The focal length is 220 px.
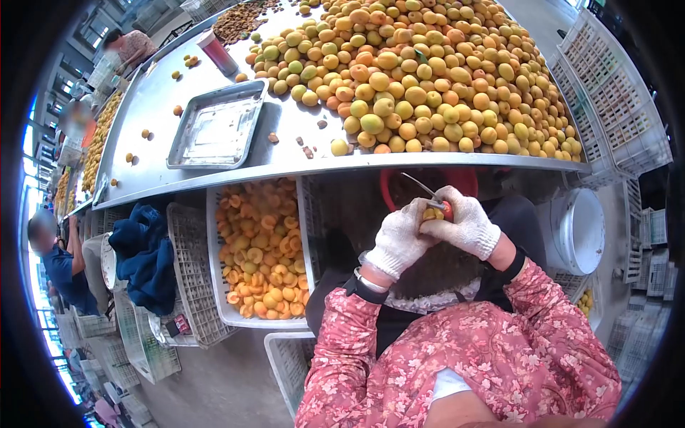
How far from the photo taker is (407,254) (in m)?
0.311

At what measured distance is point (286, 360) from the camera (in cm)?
59.0

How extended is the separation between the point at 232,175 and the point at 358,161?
0.283 meters

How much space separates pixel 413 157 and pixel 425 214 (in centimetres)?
14.8

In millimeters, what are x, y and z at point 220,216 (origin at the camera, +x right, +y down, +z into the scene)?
(-454, 11, 667)

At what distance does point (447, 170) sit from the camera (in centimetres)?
70.9

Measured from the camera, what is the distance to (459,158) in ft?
1.300

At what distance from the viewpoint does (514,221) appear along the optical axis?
367 mm

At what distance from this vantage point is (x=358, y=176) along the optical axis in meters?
0.864

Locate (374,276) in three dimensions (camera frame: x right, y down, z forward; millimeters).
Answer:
(36, 95, 320)

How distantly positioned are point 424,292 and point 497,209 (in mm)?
468

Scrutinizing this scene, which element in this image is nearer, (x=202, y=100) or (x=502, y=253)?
(x=502, y=253)

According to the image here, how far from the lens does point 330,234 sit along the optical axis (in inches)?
32.36

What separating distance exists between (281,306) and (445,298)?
0.495 metres

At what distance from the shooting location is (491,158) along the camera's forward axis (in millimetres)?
381

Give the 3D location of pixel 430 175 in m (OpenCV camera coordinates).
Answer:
(0.285, -0.138, 0.742)

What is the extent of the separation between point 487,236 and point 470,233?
0.099ft

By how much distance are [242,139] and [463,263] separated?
2.869 ft

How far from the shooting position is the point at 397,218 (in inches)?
12.39
